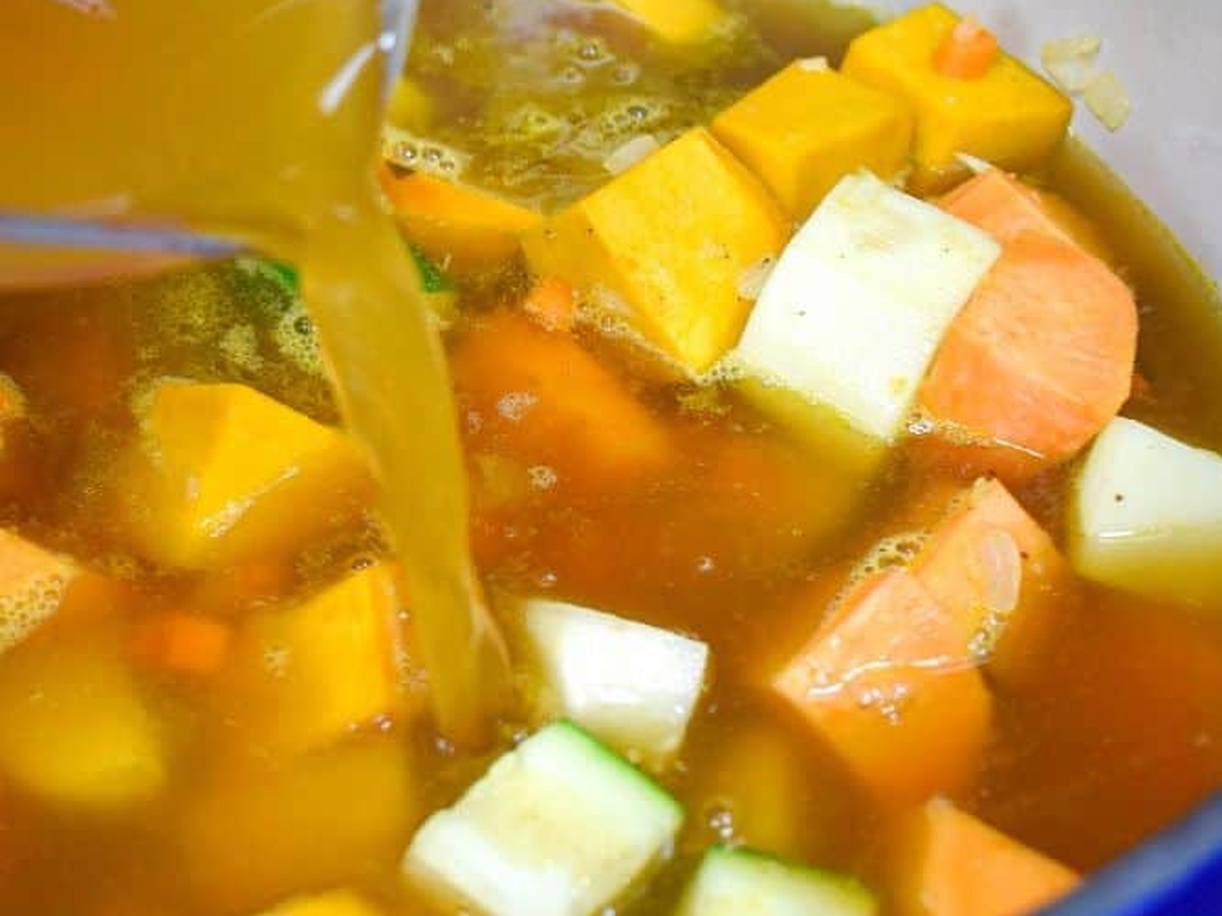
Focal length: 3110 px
(1) please estimate depth for the white vegetable cube near (x=543, y=841)
I need it in millimeters.
Solution: About 327 mm.
